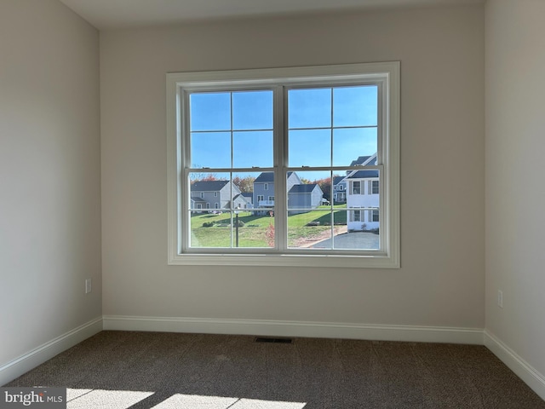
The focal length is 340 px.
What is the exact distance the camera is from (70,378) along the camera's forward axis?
2.37 metres

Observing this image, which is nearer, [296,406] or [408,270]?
[296,406]

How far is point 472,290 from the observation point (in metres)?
2.90

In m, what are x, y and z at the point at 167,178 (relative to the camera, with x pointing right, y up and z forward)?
(-0.99, 0.24, 3.21)

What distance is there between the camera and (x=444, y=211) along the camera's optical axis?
2.91 m

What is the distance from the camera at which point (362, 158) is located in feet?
10.3

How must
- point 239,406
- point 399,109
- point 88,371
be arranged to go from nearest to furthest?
point 239,406, point 88,371, point 399,109

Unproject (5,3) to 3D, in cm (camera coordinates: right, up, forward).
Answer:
(-180, 135, 231)

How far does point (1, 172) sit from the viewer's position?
7.45 feet

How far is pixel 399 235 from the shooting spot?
2947mm

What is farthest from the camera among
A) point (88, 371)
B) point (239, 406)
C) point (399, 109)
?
point (399, 109)

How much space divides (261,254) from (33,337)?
6.14 feet

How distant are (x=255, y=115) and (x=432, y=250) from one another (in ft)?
6.55

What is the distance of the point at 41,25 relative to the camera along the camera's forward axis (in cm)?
261

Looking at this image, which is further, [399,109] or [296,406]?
[399,109]

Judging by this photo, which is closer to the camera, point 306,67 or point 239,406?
point 239,406

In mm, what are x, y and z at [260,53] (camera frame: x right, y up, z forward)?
(-111, 1363, 3088)

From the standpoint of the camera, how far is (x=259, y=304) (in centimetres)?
313

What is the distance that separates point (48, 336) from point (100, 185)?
135 cm

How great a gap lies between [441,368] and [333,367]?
2.54 feet

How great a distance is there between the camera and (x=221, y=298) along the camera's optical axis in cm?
318

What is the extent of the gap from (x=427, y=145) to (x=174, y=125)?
2.26 meters

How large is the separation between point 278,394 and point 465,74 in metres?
2.87
